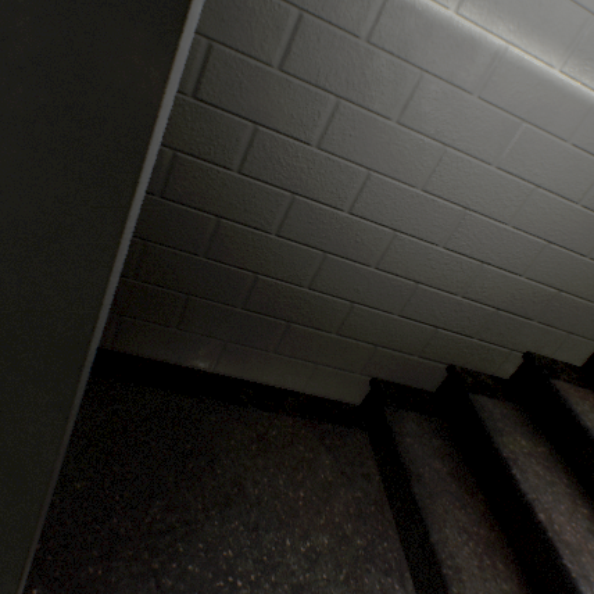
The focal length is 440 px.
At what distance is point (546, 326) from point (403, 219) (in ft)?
2.93

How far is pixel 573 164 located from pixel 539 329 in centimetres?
75

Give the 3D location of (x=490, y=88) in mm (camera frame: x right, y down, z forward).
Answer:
(598, -649, 1308)

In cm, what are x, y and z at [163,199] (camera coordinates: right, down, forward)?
(-43, -32, 139)

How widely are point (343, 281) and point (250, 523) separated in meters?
0.84

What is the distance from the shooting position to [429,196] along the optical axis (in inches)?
59.3

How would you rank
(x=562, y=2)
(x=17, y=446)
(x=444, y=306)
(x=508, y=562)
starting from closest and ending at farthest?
(x=17, y=446) → (x=562, y=2) → (x=508, y=562) → (x=444, y=306)

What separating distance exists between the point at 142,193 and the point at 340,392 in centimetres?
163

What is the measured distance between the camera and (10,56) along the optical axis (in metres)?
0.42

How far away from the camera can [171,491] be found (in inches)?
55.6

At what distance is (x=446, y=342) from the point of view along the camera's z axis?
6.32 ft

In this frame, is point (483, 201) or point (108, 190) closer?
point (108, 190)

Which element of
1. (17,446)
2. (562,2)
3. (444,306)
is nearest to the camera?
(17,446)

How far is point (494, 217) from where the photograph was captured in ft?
5.21

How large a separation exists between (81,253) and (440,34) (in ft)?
3.87

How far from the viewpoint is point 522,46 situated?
125 cm

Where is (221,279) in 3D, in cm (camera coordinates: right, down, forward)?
(-27, -7, 160)

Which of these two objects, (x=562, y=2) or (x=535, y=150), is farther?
(x=535, y=150)

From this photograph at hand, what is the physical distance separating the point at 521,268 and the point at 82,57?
1.72m

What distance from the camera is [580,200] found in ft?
5.22

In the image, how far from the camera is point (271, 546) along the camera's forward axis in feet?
4.67

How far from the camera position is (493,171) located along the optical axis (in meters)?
1.48

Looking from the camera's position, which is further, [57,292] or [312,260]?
[312,260]
